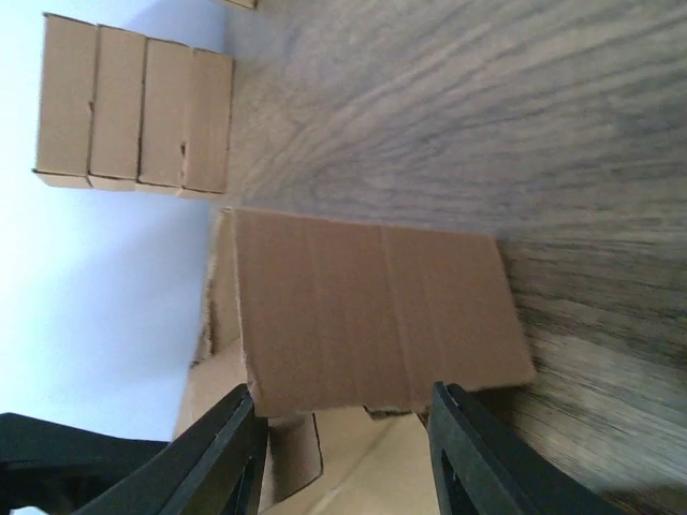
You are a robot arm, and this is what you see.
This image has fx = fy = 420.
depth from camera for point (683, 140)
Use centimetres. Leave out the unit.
9.5
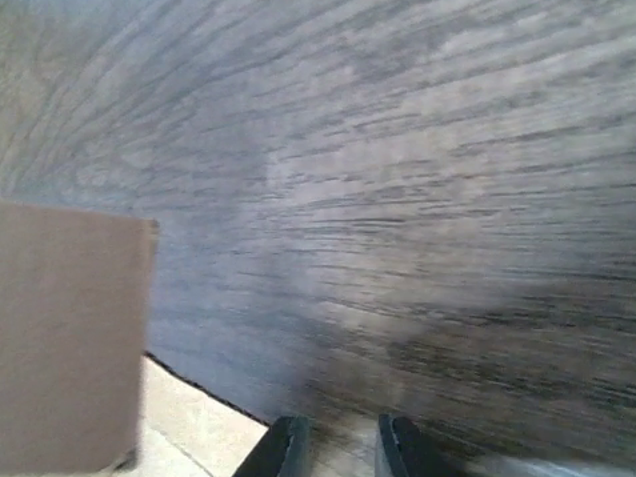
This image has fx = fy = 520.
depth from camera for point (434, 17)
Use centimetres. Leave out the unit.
8.9
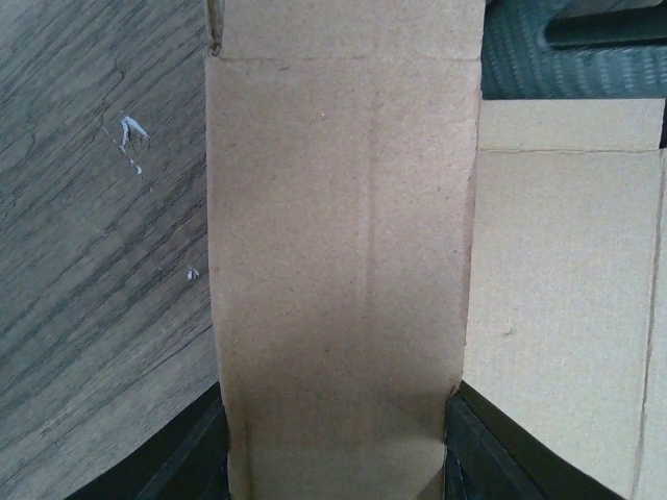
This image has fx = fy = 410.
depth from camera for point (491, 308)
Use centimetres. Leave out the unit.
16.9
